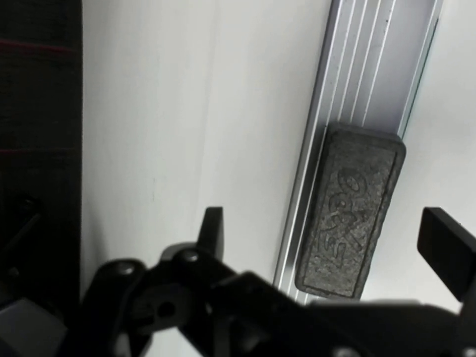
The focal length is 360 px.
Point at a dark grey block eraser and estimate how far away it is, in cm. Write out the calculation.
Pixel: (362, 152)
Endpoints: (311, 204), (382, 221)
Size in the image = √((382 − 311)² + (221 − 204)²) = 73 px
Actual size ≈ 4.9 cm
Distance = focal length × actual size / size in the image = 360 × 4.9 / 73 = 24.2 cm
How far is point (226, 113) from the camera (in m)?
0.45
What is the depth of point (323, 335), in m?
0.07
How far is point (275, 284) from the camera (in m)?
0.28
